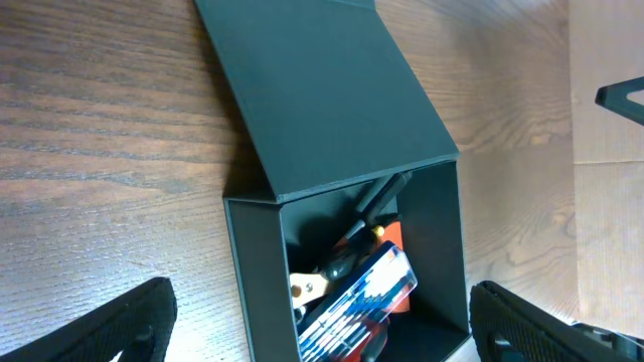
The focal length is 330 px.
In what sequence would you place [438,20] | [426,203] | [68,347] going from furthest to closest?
[438,20] → [426,203] → [68,347]

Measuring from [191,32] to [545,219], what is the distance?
74.5cm

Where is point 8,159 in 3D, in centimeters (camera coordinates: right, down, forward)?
(-17.0, -1.2, 17.4)

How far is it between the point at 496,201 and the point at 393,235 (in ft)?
0.91

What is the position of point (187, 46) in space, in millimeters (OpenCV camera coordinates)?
(-98, -96, 232)

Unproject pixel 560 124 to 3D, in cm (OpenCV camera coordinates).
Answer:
(54.3, -13.2, 74.5)

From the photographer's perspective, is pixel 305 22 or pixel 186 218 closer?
pixel 186 218

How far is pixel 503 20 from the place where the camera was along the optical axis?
0.55 metres

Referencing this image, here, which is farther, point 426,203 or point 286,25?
point 426,203

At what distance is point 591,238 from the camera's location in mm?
807

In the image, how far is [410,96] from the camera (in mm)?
297

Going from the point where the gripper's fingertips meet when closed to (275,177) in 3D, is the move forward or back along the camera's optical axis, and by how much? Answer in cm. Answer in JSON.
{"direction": "forward", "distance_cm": 9.8}

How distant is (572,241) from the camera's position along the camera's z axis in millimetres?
802

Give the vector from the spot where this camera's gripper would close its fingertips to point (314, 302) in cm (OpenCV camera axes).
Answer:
(-0.7, 6.4, 16.9)

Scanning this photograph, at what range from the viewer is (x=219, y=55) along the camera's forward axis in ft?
0.71

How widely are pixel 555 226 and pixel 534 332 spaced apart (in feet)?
2.67

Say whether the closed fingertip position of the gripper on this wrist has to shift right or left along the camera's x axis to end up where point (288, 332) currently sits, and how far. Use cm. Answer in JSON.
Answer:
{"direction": "left", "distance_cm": 2.4}

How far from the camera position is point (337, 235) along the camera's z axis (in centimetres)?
31.6

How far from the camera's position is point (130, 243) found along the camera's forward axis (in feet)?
0.69

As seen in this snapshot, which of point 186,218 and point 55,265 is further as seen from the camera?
point 186,218

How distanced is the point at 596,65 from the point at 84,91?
38.66 inches

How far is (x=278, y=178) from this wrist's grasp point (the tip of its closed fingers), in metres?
0.11

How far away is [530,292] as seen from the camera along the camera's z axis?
24.90 inches

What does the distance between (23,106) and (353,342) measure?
27.5cm

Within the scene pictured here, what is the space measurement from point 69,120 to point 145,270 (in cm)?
10.4

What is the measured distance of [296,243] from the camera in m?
0.29

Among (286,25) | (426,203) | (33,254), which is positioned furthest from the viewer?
(426,203)
